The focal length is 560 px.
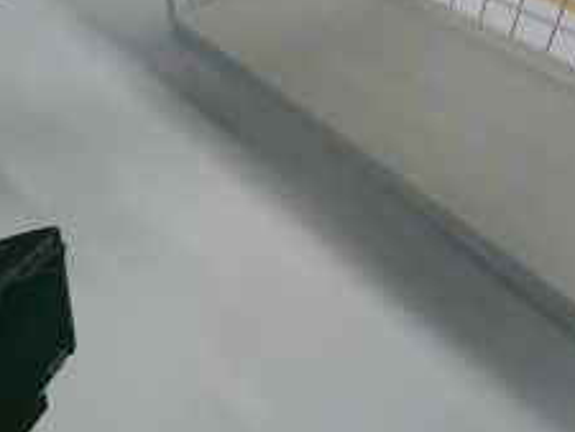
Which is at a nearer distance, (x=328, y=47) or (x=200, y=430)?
(x=200, y=430)

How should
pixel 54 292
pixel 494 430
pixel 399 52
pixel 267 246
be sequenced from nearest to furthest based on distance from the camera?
1. pixel 54 292
2. pixel 494 430
3. pixel 267 246
4. pixel 399 52

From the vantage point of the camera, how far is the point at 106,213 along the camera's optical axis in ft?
0.964

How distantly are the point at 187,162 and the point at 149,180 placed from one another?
24 mm

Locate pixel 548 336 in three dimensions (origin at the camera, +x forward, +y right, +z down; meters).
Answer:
(0.240, 0.113, 0.052)

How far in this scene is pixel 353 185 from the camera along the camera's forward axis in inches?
11.88

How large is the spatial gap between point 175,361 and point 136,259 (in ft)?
0.196

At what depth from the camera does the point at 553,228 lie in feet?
0.855

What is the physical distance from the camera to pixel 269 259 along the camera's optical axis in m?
0.273

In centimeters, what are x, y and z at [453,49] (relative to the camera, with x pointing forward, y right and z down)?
(35.8, 10.7, -10.8)

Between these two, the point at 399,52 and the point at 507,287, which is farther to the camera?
the point at 399,52

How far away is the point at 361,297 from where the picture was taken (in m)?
0.257

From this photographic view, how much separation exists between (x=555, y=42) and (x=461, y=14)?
66 mm

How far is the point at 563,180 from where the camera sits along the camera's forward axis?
28.1cm

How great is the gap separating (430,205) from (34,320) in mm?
228

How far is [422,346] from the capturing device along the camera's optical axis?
240mm

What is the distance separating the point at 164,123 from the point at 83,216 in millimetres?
79

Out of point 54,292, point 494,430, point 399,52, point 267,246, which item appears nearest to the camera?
point 54,292

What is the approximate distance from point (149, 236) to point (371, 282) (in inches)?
4.48

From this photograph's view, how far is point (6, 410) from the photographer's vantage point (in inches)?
2.72

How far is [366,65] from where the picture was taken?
350 mm

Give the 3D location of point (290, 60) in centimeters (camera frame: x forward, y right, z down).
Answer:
(35.5, 0.2, -10.0)

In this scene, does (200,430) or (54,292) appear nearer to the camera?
(54,292)
